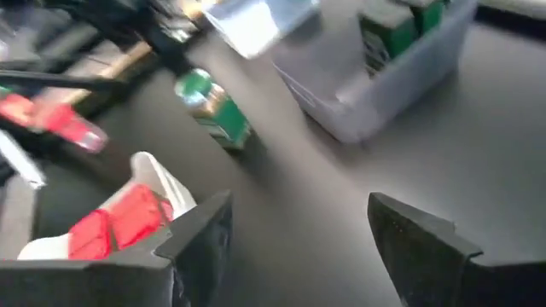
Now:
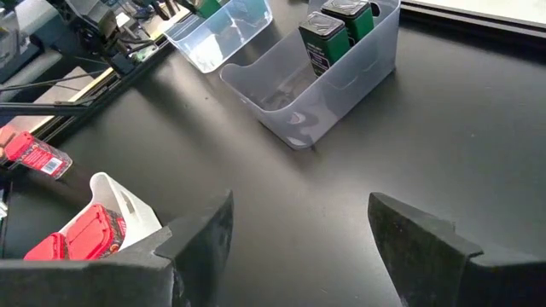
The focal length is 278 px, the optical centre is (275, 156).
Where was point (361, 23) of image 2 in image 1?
[429, 12]
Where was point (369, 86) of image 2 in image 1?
[427, 82]
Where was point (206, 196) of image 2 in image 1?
[246, 184]
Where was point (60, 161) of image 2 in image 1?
[96, 136]
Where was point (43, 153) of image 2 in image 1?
[80, 127]
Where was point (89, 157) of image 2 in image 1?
[124, 134]
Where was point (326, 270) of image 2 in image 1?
[376, 272]
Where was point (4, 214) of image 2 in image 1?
[43, 183]
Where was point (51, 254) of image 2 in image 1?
[97, 231]
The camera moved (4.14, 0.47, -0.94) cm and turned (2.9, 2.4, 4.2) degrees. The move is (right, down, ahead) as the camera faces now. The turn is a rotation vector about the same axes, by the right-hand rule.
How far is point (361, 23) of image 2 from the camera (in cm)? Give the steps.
Match in image 1: (429, 12)
Lens distortion: small
With the camera's turn undone = (429, 12) rotated by (-2.9, -2.4, -4.2) degrees = (401, 22)
Parallax in x = 401 − 361 = 40 px
Pixels from centre = 401 − 275 = 126 px
Depth = (focal length × move right − pixels from centre × move ahead) / parallax = (278 × 4.14 − 126 × (-0.94)) / 40 = (1150.92 − (-118.44)) / 40 = 1269.36 / 40 = 31.7 cm
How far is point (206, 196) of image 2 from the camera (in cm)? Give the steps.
Match in image 1: (246, 184)
Lens distortion: small
With the camera's turn undone = (246, 184) rotated by (-2.9, -2.4, -4.2) degrees = (237, 201)
Parallax in x = 237 − 206 = 31 px
Pixels from centre = 237 − 275 = -38 px
Depth = (focal length × move right − pixels from centre × move ahead) / parallax = (278 × 4.14 − (-38) × (-0.94)) / 31 = (1150.92 − 35.72) / 31 = 1115.2 / 31 = 36.0 cm
